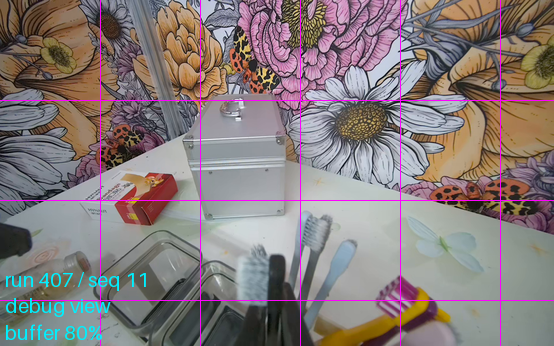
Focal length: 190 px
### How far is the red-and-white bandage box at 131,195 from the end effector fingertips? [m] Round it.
0.39 metres

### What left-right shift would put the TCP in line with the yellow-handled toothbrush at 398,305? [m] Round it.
0.06 metres right

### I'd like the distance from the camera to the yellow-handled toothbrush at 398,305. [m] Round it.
0.10 metres

